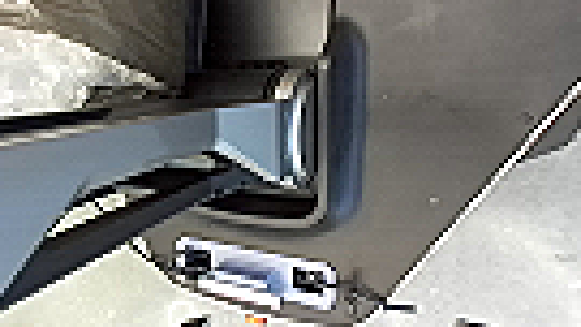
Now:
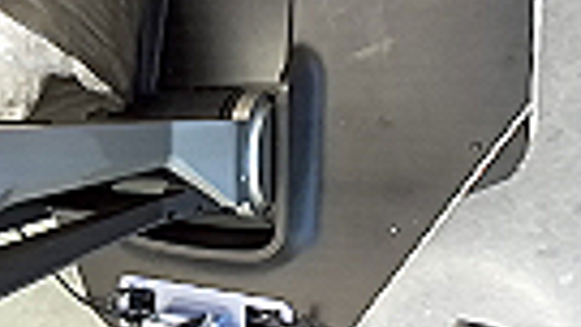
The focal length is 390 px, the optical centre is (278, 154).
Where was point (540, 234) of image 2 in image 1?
[560, 240]
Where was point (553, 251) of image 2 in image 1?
[569, 258]
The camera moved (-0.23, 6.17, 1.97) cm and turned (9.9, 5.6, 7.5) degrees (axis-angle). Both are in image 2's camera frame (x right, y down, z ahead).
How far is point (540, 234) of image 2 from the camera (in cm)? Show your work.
Same point in image 1: (560, 240)
Lens distortion: small
Corrected for the turn = (560, 240) rotated by (-9.9, -5.6, -7.5) degrees = (529, 270)
Shift in y = 270 - 234 = 36 px
Pixels from centre = 270 - 154 = 116 px
Depth = (focal length * move down - pixels from centre * move ahead) / shift = (390 * 6.17 - 116 * 1.97) / 36 = (2406.3 - 228.52) / 36 = 2177.78 / 36 = 60.5 cm
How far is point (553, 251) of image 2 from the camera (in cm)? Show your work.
Same point in image 1: (569, 258)
Lens distortion: small
Corrected for the turn = (569, 258) rotated by (-9.9, -5.6, -7.5) degrees = (542, 287)
Shift in y = 287 - 251 = 36 px
Pixels from centre = 287 - 154 = 133 px
Depth = (focal length * move down - pixels from centre * move ahead) / shift = (390 * 6.17 - 133 * 1.97) / 36 = (2406.3 - 262.01) / 36 = 2144.29 / 36 = 59.6 cm
